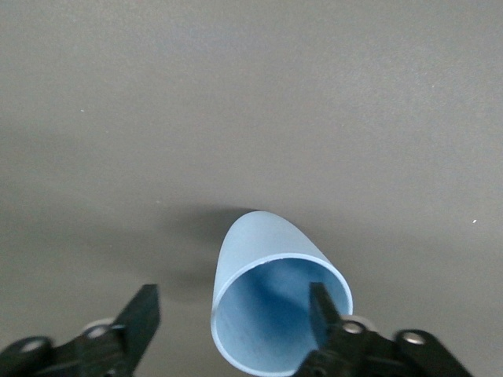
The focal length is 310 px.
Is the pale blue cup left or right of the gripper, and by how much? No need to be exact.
Right: 28 mm
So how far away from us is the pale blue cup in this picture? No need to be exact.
191 mm
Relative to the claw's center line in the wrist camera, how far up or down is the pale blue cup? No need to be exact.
Down: 31 mm
